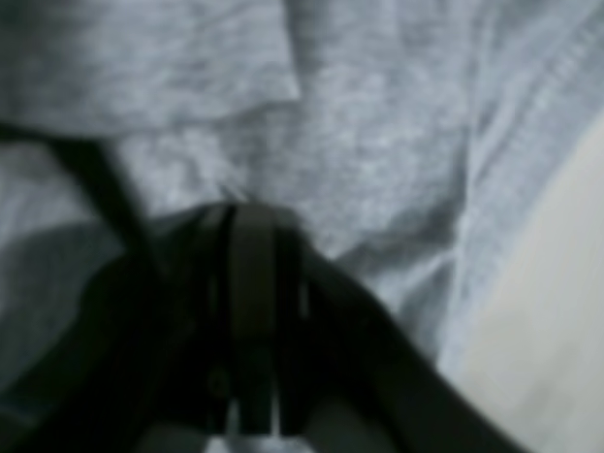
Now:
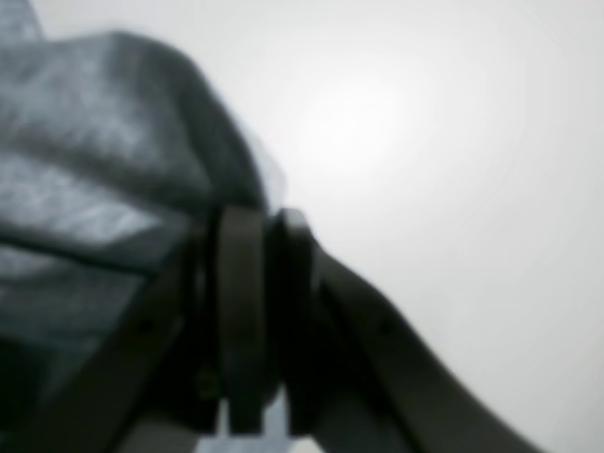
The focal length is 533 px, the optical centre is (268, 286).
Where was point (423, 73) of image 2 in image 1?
out of view
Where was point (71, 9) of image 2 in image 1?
out of view
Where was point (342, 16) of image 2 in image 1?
out of view
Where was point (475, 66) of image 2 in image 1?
out of view
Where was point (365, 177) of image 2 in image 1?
out of view
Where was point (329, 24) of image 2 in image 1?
out of view
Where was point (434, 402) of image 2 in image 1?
on the gripper
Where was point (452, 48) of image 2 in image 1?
out of view
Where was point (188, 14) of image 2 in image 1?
out of view
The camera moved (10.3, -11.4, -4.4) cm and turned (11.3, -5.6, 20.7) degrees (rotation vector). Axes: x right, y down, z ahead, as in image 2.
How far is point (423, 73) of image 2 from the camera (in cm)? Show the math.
Match in image 1: out of view, so can't triangulate
Depth by eye ≈ 24.2 cm
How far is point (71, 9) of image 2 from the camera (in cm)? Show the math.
Match in image 1: out of view, so can't triangulate
Depth by eye ≈ 17.0 cm
